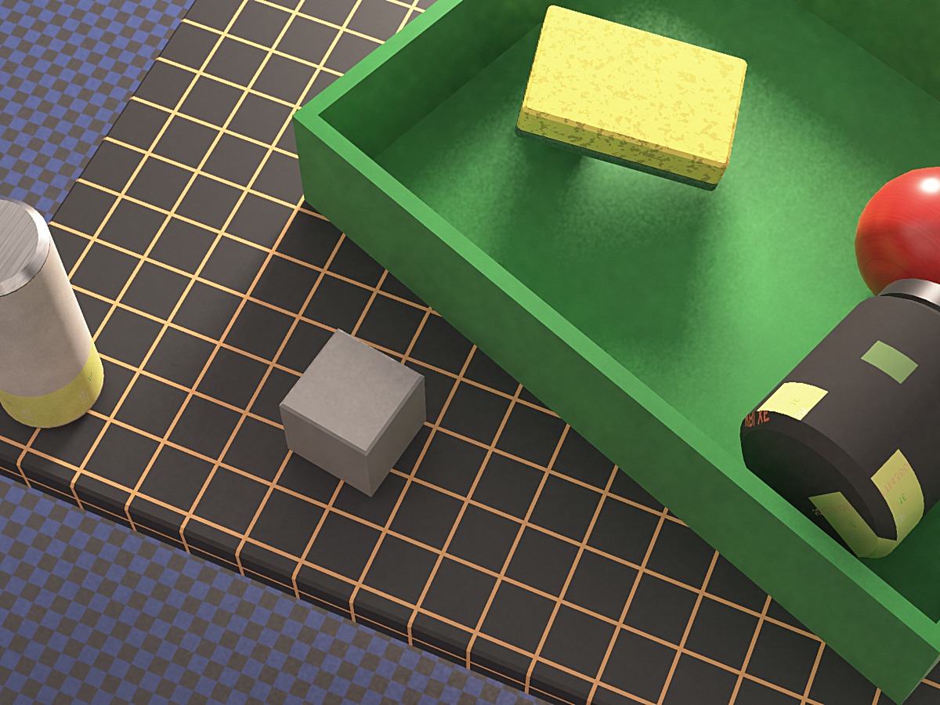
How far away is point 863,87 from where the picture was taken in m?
0.935

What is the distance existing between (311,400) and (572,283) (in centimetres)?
16.5

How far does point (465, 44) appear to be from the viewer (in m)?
0.905

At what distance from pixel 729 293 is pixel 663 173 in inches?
2.81

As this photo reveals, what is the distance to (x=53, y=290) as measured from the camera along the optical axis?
0.746m

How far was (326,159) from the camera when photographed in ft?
2.757

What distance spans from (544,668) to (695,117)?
29.1 cm

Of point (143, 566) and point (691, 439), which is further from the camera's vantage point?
point (143, 566)

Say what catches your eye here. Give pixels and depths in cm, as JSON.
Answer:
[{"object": "sponge", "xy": [632, 99], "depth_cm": 85.7}]

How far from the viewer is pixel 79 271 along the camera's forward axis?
2.882 feet

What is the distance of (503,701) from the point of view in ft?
4.688

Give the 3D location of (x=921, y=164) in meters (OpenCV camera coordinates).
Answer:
(0.246, -0.103, 0.910)

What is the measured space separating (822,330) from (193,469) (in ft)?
1.073

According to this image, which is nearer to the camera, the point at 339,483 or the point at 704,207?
the point at 339,483

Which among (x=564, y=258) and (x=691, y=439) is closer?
(x=691, y=439)

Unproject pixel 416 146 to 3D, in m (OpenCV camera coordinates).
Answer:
(-0.029, -0.113, 0.914)

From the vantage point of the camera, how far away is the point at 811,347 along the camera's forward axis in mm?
855

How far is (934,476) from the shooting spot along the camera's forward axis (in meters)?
0.746
